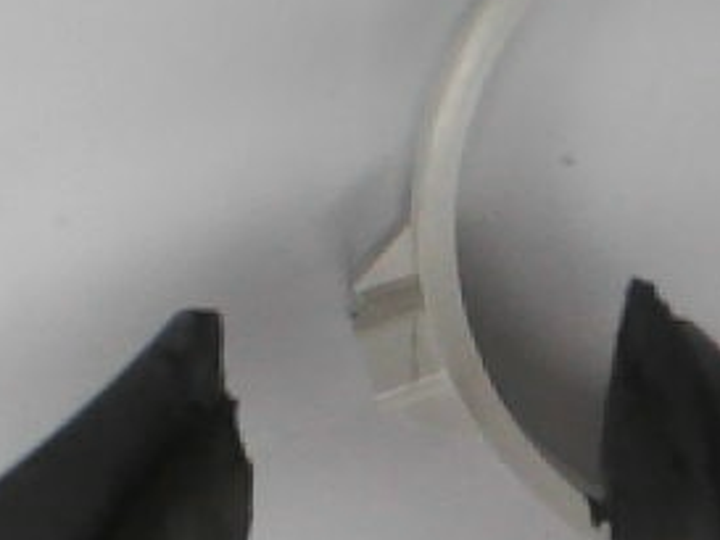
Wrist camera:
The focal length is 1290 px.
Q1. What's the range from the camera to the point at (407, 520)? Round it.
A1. About 22 cm.

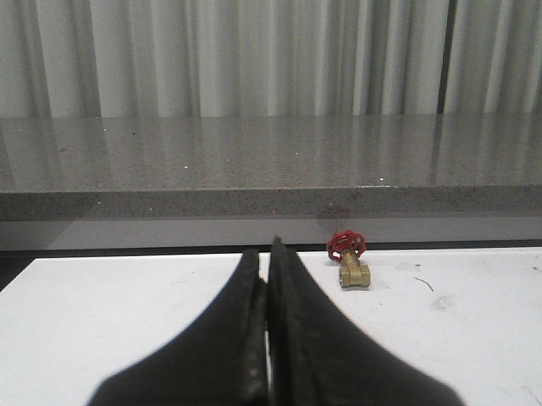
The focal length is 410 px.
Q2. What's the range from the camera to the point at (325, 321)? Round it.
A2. About 8 cm.

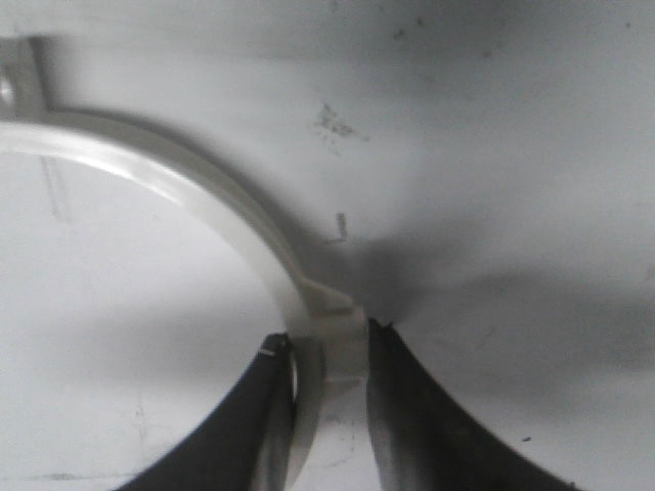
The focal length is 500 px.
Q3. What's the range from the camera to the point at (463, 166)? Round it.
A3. About 12 cm.

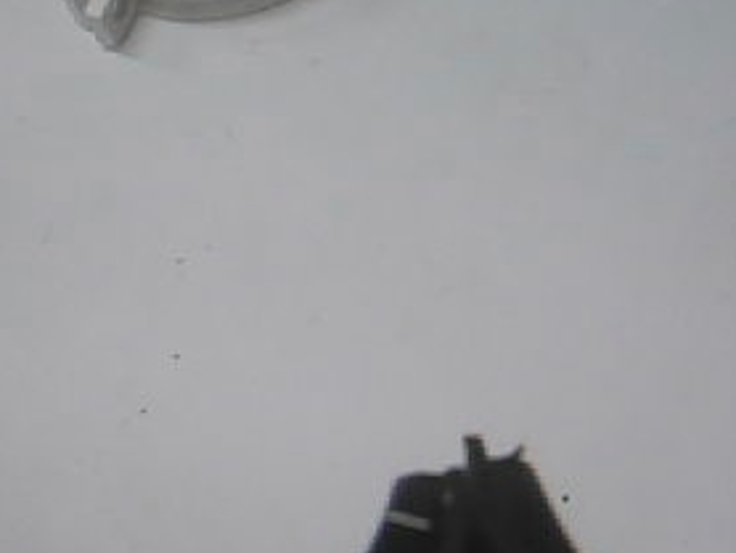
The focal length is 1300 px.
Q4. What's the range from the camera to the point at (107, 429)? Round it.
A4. About 38 cm.

